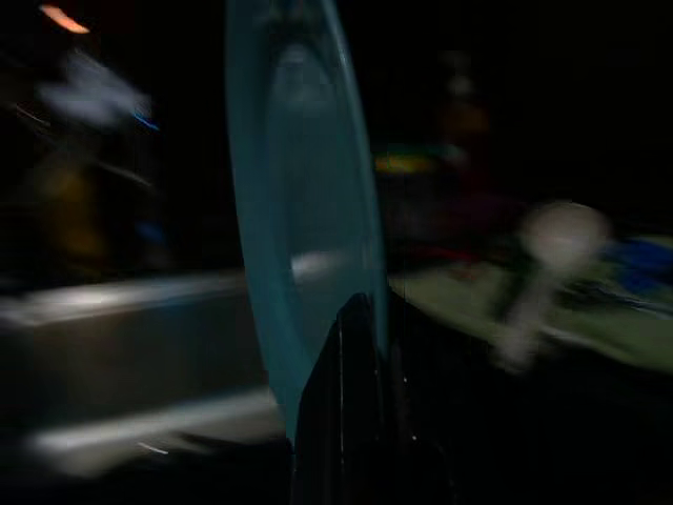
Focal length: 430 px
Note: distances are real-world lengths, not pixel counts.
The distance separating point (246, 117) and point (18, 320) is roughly 48 centimeters.
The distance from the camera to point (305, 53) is 14 centimeters.
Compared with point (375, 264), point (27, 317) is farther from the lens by 43 centimeters.
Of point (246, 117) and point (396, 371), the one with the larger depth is point (246, 117).
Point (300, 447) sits 7 centimeters from the camera.
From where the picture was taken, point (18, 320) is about 50 centimeters away.
